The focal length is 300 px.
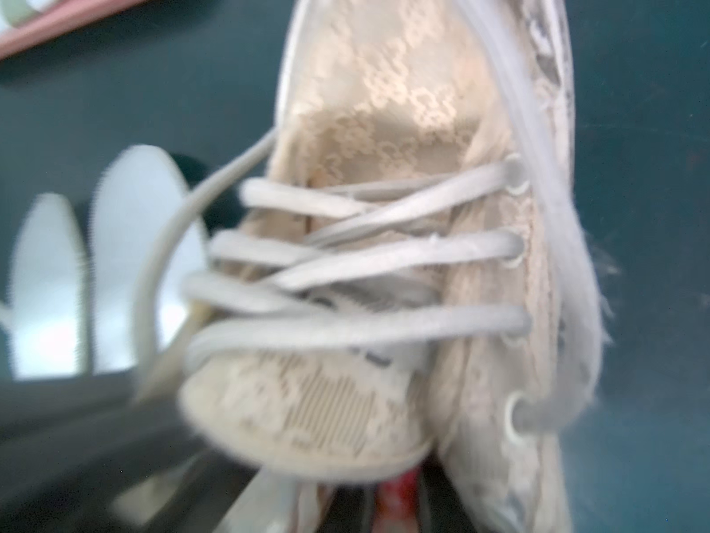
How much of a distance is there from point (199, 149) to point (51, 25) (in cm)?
10.8

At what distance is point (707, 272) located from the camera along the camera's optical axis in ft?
0.31

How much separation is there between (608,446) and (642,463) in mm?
12

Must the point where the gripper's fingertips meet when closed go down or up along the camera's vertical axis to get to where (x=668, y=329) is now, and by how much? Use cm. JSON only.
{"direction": "up", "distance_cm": 2.8}

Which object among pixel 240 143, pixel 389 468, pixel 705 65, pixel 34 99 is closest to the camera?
pixel 389 468

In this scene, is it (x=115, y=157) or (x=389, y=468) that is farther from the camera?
(x=115, y=157)

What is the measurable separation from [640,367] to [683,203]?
0.06 meters

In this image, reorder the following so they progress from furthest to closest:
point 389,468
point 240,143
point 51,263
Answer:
1. point 51,263
2. point 240,143
3. point 389,468

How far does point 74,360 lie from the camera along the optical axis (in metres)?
0.18

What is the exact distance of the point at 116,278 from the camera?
0.551ft

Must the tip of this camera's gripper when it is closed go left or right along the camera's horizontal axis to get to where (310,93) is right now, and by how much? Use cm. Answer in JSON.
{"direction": "left", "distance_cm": 2.4}

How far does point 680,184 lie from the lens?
0.10 metres

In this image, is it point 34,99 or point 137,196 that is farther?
point 34,99

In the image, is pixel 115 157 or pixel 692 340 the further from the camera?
pixel 115 157

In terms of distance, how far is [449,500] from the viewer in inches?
2.41

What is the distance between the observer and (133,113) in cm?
17.9

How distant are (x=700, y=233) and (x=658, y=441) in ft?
0.24

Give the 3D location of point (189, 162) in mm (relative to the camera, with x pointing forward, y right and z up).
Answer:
(168, -87, 52)

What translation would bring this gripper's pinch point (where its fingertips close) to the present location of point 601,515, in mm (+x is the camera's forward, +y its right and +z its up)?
(14, 87, -42)

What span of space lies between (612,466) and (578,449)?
0.041 ft

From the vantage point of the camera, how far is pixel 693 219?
0.09m

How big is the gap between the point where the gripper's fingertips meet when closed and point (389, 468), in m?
0.03

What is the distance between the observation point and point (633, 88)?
0.10 metres

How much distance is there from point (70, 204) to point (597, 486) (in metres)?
0.30

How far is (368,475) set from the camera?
0.197 ft

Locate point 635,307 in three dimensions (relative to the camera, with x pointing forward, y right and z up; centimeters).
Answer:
(10.1, 10.5, -1.4)

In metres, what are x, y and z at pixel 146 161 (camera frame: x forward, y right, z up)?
(0.159, -0.102, 0.049)
